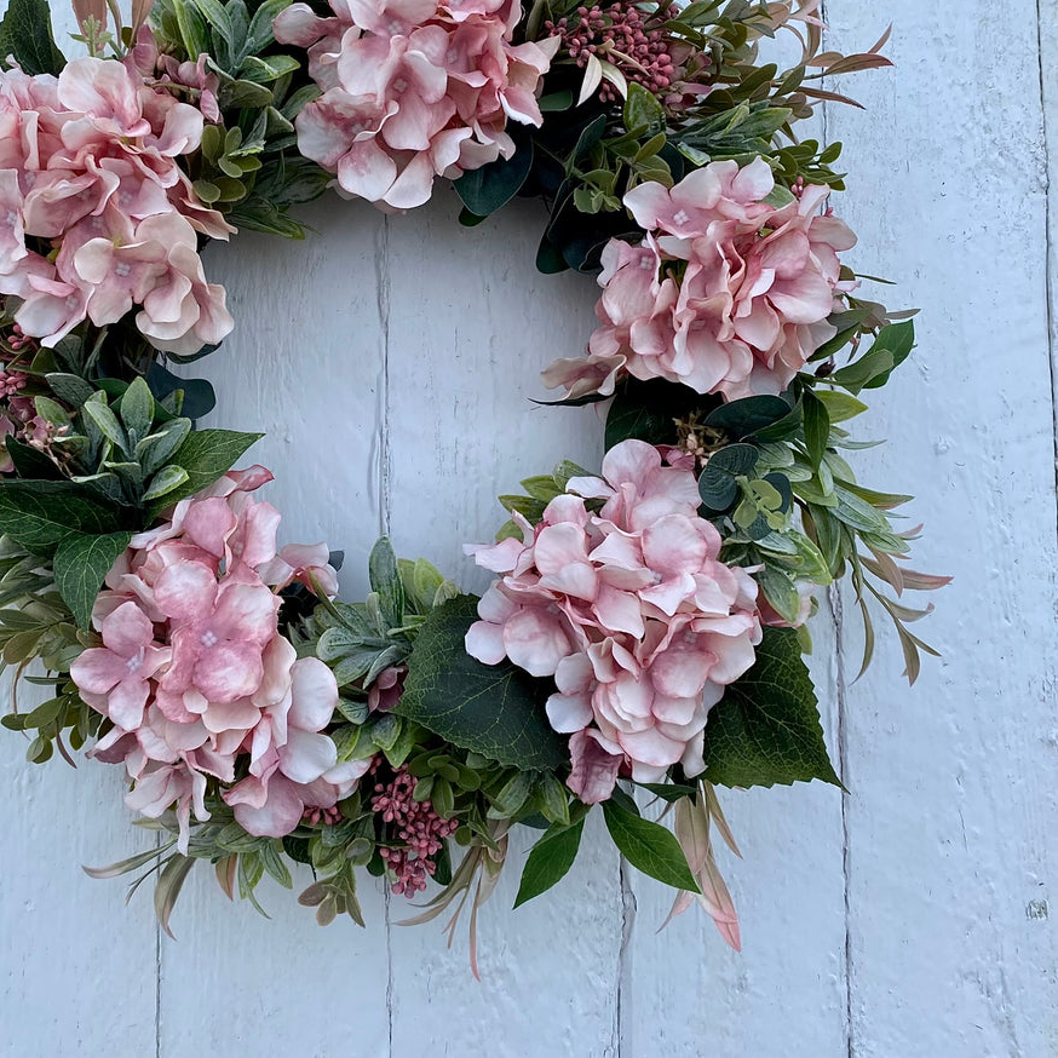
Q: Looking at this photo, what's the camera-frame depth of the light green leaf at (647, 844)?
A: 56.1 centimeters
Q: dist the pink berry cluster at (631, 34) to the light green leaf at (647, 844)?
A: 33.1 centimeters
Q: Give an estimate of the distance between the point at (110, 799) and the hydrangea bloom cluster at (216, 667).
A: 14.4 centimeters
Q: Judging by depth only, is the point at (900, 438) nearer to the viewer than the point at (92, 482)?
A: no
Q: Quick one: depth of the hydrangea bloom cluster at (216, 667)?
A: 53.6 centimeters
